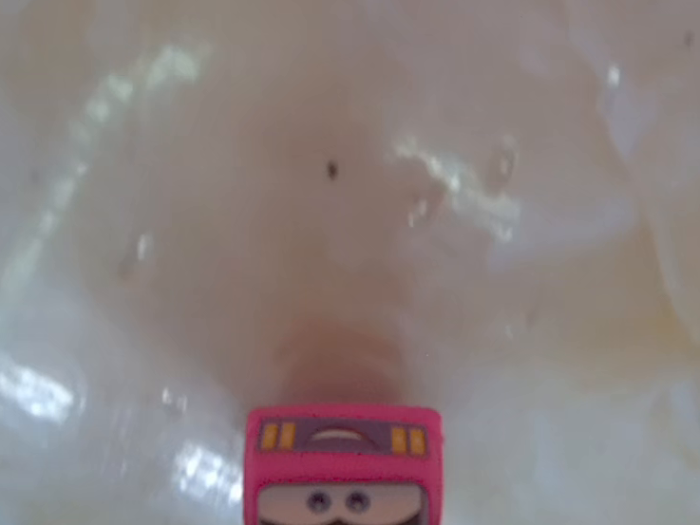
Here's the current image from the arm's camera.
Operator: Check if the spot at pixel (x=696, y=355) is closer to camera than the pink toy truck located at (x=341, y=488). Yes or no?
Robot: No
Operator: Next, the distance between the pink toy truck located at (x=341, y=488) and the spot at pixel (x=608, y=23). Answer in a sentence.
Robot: A string stretched from the pink toy truck located at (x=341, y=488) to the spot at pixel (x=608, y=23) would measure 7.0 cm.
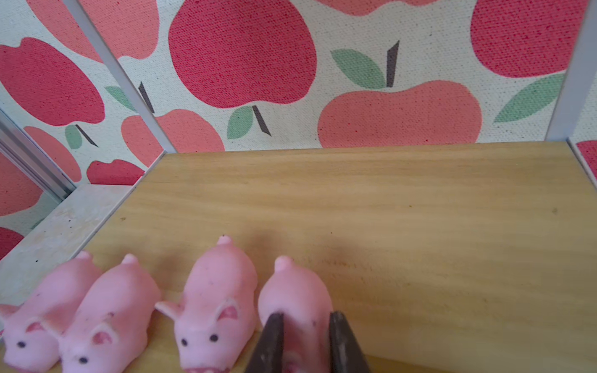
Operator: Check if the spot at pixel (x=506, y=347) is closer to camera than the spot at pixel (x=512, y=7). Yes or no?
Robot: Yes
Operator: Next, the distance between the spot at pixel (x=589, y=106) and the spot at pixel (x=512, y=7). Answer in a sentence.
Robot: A string stretched from the spot at pixel (x=589, y=106) to the spot at pixel (x=512, y=7) would measure 12.9 cm.
